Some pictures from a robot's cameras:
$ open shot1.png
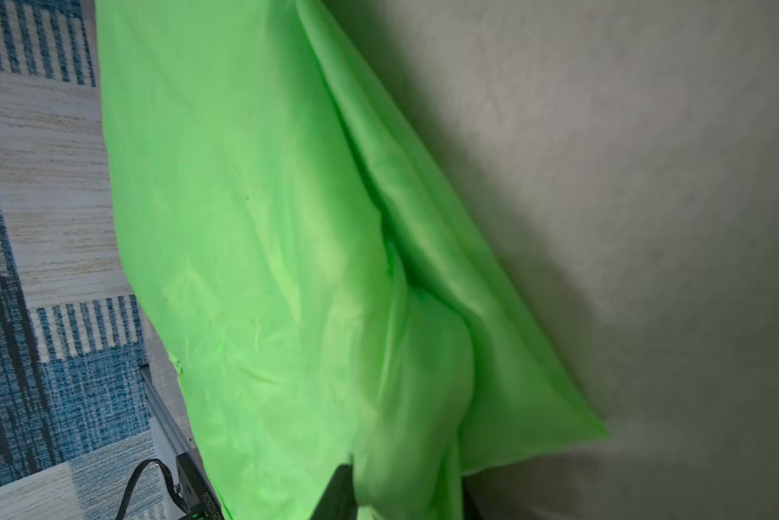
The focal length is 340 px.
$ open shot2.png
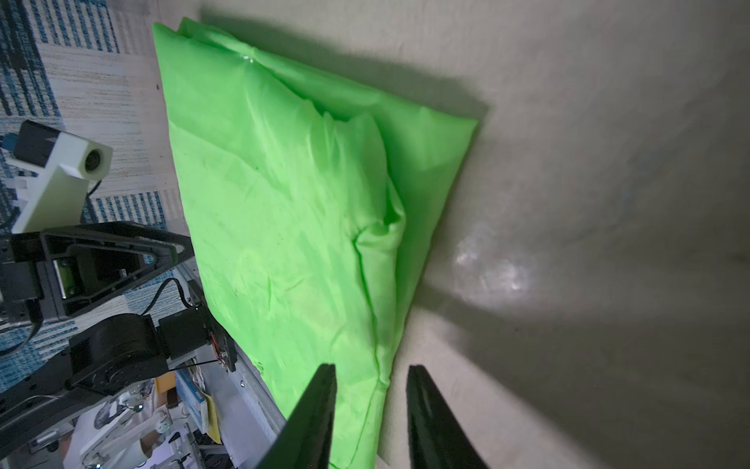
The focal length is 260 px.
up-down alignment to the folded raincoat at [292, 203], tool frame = up by 1.9 inches
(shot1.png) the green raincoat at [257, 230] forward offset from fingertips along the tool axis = 1.2 inches
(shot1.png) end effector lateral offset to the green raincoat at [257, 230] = left by 1.6 inches
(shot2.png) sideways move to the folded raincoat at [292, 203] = left by 1.3 inches
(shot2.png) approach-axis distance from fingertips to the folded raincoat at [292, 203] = 1.6 inches
